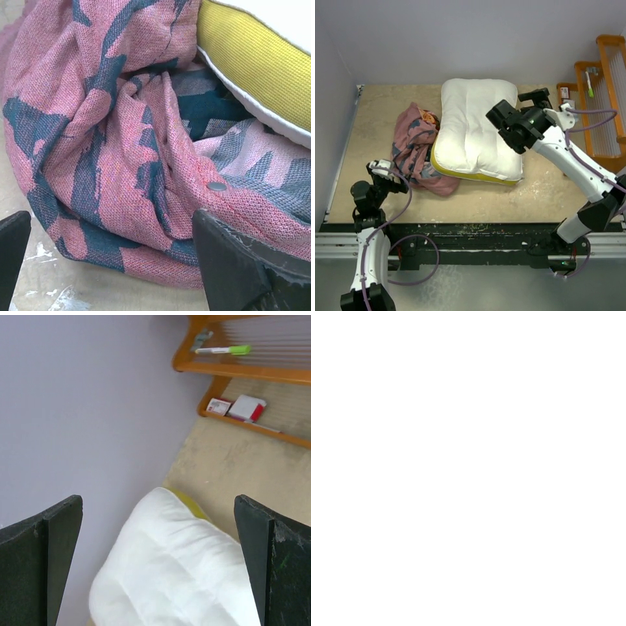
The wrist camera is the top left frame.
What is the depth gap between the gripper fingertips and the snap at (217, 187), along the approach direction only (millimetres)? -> 26 mm
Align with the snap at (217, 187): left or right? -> Right
